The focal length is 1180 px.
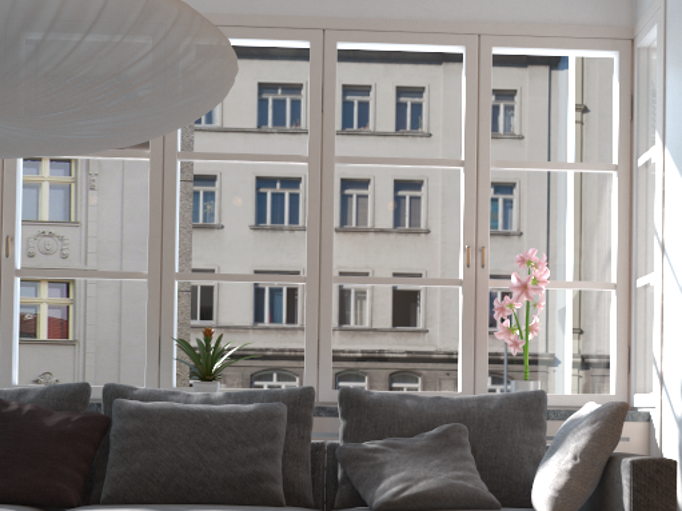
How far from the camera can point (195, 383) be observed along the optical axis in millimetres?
4930

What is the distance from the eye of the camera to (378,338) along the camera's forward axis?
5935 cm

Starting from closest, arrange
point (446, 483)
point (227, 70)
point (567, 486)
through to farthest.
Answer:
point (227, 70)
point (567, 486)
point (446, 483)

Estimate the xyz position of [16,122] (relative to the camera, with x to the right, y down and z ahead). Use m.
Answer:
(-0.76, -0.31, 2.87)

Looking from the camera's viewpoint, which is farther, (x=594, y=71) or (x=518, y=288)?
(x=594, y=71)

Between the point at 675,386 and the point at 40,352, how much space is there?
59.3 metres

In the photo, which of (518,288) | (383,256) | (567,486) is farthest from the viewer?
(383,256)

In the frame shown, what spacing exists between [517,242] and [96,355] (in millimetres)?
22115

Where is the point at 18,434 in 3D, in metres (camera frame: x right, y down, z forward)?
(-1.17, 0.65, 4.31)

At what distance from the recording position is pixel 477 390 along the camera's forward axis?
5.15 metres

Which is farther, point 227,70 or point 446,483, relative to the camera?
point 446,483

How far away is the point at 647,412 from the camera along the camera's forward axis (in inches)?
190

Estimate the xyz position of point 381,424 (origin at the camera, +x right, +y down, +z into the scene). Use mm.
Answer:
(152, 646, 4463)

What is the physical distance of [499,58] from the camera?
59.5 meters

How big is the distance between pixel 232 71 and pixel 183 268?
5843cm

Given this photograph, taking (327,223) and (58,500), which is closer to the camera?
(58,500)

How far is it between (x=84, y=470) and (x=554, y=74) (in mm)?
56434

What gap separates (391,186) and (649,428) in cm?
5560

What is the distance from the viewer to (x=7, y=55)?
8.15 ft

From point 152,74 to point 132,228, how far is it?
59.7 meters

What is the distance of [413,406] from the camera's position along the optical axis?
4528 mm

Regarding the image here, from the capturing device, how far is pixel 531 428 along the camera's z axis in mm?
4496

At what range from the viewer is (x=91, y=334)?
200ft
